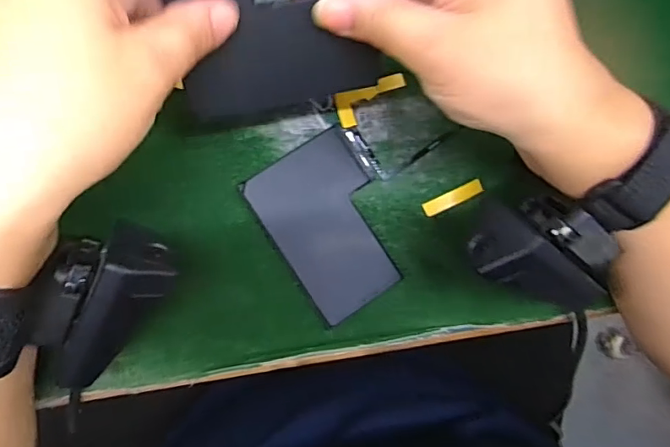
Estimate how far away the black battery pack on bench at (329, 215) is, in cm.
26.0
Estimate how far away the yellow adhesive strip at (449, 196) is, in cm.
27.3
